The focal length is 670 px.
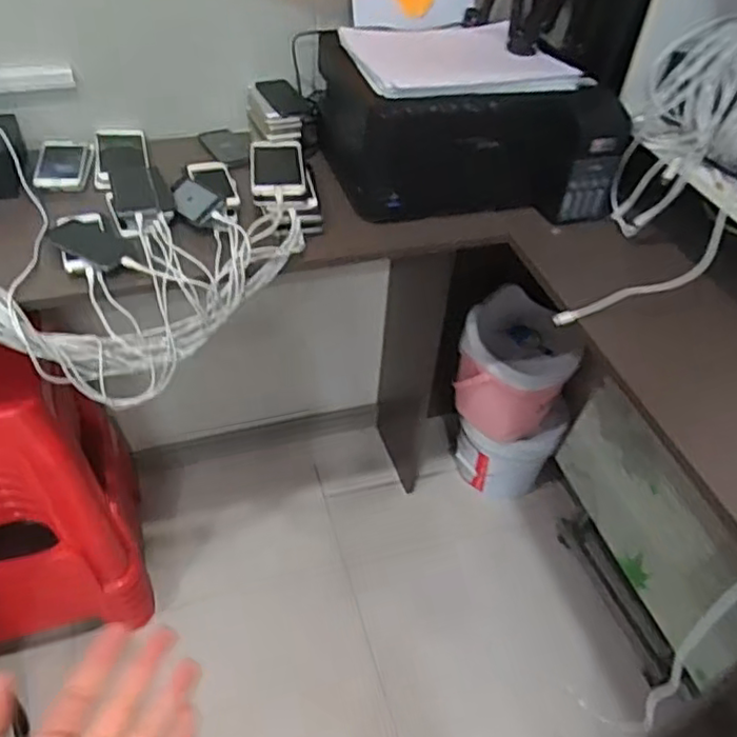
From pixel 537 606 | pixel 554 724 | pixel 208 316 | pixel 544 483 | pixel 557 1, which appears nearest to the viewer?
pixel 208 316

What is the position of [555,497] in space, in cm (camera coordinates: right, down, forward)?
(44.5, 30.7, 160.3)

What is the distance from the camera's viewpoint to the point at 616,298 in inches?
33.33

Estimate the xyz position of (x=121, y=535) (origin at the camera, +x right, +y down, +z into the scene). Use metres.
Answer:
(-0.467, 0.316, 1.261)

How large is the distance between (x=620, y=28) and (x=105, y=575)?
4.088 ft

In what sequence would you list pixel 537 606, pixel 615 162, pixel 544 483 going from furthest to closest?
pixel 544 483 > pixel 537 606 > pixel 615 162

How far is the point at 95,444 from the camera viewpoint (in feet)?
4.091

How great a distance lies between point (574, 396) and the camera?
4.979 feet

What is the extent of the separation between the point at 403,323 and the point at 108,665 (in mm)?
1183

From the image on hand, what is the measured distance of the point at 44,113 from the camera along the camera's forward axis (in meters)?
1.026

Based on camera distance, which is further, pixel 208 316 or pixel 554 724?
pixel 554 724

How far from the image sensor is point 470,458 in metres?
1.639

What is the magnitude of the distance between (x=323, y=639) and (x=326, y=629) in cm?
2.4

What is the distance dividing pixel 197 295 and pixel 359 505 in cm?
89.2

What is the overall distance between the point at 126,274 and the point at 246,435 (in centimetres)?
92.6

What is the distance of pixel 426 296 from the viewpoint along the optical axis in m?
1.353

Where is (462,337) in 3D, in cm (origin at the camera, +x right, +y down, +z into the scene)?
(19.6, -6.4, 140.5)

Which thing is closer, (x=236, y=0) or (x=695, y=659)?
(x=236, y=0)

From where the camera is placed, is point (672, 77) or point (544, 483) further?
point (544, 483)

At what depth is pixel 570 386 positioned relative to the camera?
1509mm

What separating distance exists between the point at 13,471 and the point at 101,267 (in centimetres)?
42.8

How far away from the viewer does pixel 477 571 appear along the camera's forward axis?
150.0 centimetres

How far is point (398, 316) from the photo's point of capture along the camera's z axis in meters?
1.508
